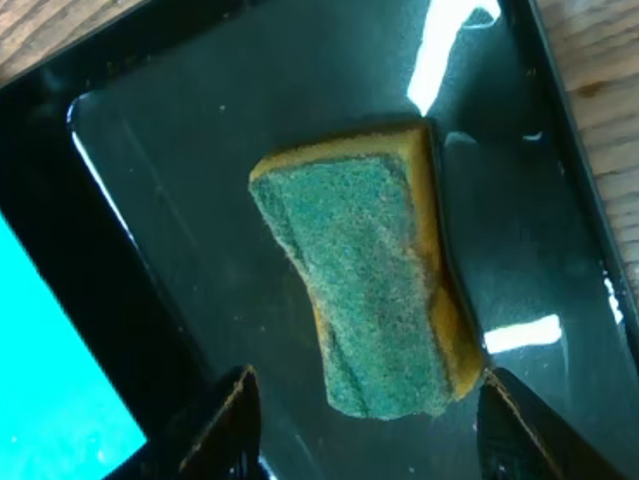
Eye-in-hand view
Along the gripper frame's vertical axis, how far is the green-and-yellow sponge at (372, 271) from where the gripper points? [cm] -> 3 centimetres down
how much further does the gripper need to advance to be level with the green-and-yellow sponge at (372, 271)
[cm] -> 8 centimetres
